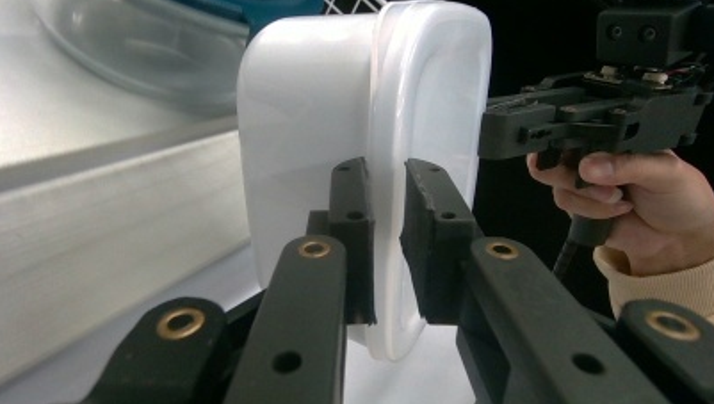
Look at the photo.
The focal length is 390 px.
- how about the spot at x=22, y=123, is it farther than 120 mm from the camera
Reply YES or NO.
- YES
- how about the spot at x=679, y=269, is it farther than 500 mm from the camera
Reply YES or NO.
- NO
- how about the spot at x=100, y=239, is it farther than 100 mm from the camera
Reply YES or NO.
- YES
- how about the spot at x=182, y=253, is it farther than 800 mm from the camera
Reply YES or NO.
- NO
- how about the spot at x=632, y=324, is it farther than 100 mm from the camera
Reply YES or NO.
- NO
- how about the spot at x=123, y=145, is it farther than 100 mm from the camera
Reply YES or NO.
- YES
